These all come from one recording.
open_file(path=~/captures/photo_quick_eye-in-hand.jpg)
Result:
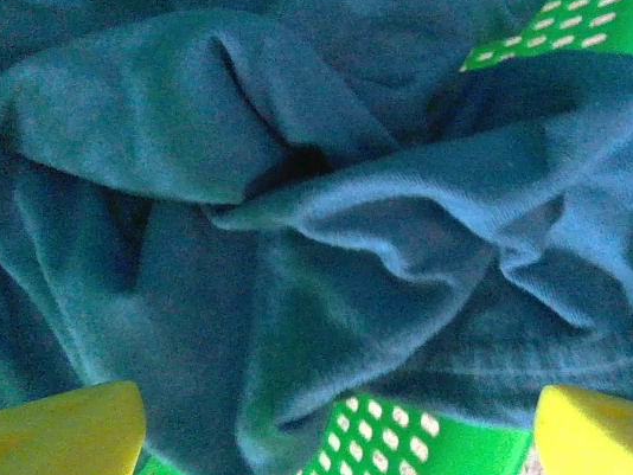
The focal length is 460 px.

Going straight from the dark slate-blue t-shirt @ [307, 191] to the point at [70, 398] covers 2.4 inches.
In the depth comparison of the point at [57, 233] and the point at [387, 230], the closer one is the point at [387, 230].
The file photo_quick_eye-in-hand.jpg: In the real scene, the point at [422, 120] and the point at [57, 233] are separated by 4.3 inches, point to point.
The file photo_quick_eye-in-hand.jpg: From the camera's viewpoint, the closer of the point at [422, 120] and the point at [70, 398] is the point at [70, 398].
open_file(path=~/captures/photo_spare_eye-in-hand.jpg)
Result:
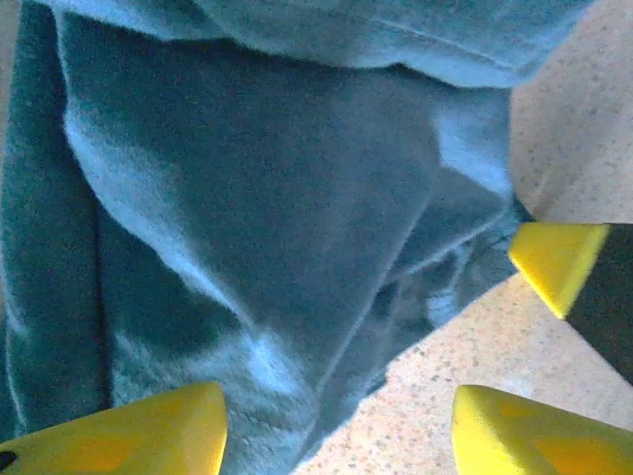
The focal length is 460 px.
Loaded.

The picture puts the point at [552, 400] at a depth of 12.2 inches.
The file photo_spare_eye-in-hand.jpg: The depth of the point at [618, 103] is 9.7 inches.
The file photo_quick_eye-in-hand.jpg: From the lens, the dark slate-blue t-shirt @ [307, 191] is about 4.0 inches away.
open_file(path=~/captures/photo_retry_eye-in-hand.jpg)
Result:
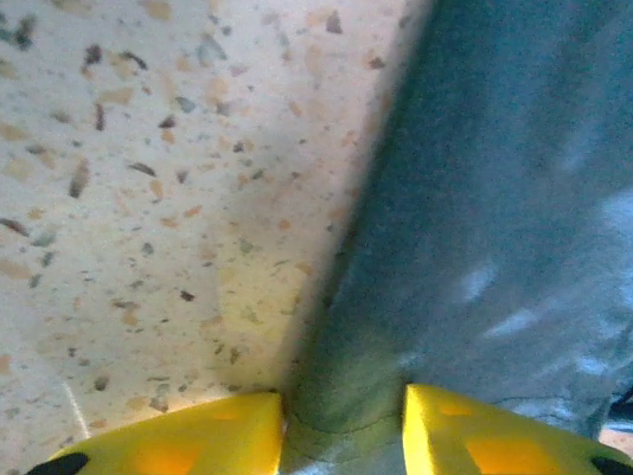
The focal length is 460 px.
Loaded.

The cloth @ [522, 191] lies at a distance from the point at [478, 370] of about 1.7 inches.
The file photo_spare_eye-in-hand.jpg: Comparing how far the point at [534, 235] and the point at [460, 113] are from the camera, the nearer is the point at [460, 113].
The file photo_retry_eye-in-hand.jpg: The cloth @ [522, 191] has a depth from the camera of 3.3 inches.
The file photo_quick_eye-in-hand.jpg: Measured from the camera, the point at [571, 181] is 3.6 inches away.
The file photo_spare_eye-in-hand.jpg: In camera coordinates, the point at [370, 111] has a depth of 4.4 inches.
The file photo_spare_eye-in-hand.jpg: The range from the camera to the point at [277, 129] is 3.9 inches.
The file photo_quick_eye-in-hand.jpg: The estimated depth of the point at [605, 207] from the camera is 3.8 inches.
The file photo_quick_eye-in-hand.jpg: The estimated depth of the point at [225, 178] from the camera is 4.4 inches.
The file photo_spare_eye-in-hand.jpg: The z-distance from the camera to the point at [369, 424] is 7.9 inches.
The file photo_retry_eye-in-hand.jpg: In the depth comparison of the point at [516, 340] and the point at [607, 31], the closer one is the point at [607, 31].
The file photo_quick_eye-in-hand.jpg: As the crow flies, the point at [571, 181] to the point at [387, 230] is 1.5 inches.
